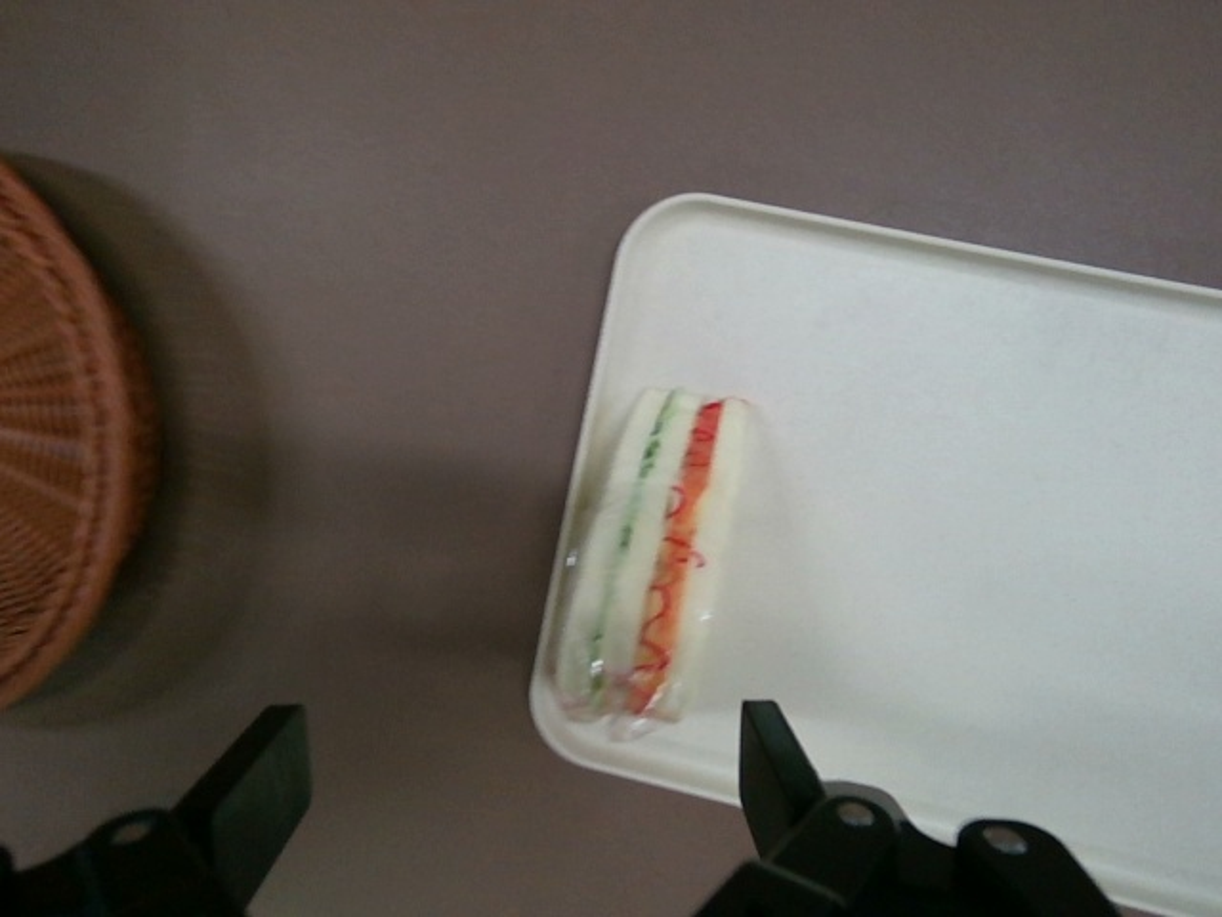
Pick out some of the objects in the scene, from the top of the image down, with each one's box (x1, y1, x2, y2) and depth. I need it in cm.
brown wicker basket: [0, 162, 157, 709]; 35.6 cm
white plastic tray: [531, 195, 1222, 915]; 32.7 cm
wrapped sandwich: [556, 390, 748, 734]; 27.5 cm

